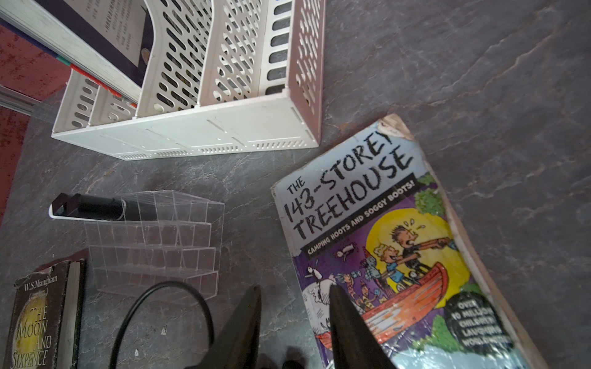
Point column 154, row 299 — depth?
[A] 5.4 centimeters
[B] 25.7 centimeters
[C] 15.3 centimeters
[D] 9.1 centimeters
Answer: B
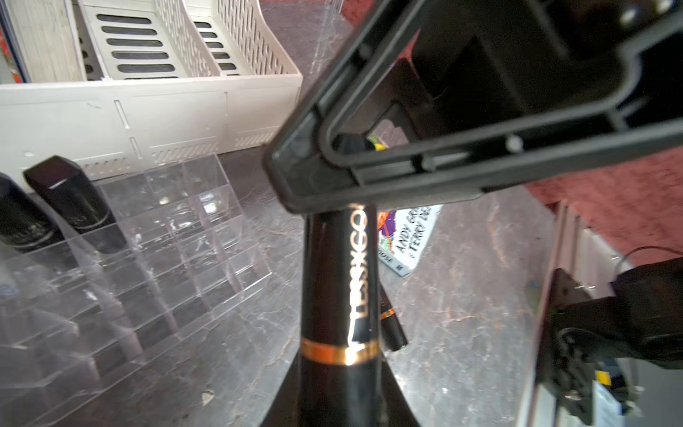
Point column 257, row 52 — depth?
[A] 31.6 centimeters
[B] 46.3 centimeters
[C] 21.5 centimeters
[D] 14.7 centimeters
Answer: A
